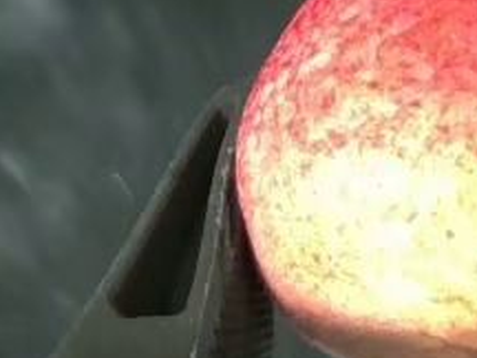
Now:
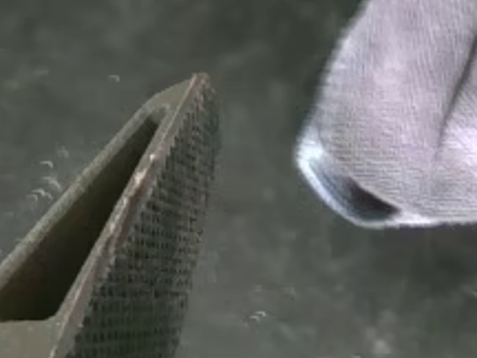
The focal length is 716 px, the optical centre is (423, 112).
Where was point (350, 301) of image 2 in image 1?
hidden
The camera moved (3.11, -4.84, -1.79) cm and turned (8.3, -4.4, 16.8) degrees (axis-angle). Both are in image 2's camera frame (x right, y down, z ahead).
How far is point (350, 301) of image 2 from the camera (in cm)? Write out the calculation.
Same point in image 1: hidden, so can't triangulate
Estimated depth ≈ 19.0 cm
